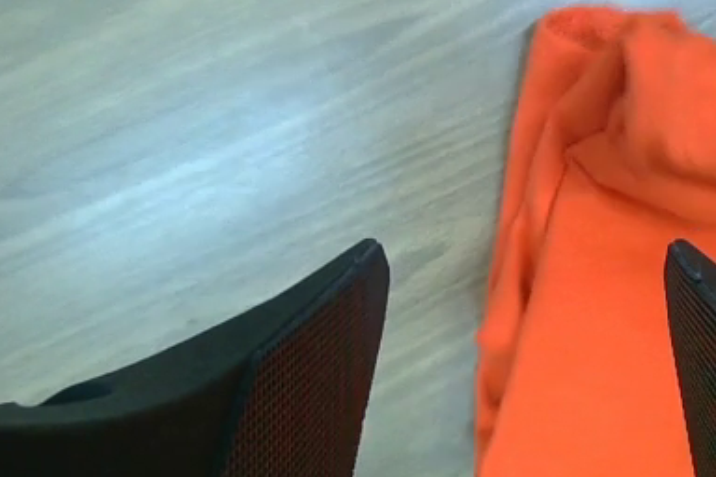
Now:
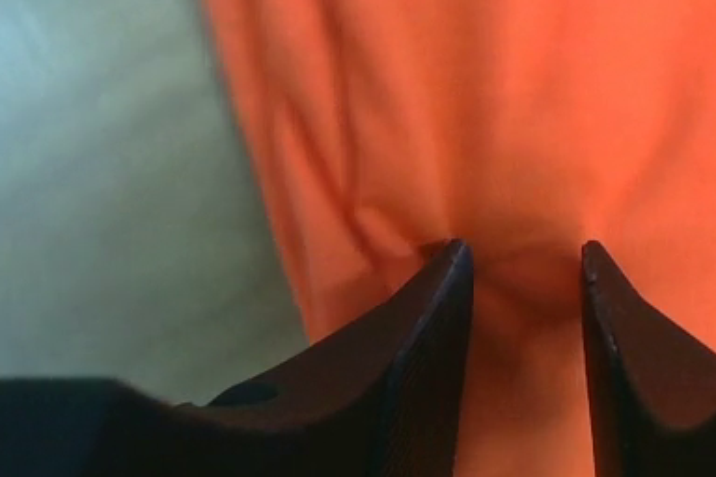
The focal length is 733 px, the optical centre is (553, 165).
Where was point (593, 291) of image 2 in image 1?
on the gripper
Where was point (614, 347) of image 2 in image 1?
on the gripper
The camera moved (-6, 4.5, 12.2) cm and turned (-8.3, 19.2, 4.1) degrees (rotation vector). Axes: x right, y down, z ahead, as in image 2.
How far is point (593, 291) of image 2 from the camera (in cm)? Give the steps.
Match in image 1: it moves with the camera, so can't triangulate
Estimated depth ≈ 11.3 cm
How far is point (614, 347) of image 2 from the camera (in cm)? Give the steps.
Match in image 1: it moves with the camera, so can't triangulate
Estimated depth ≈ 9.0 cm
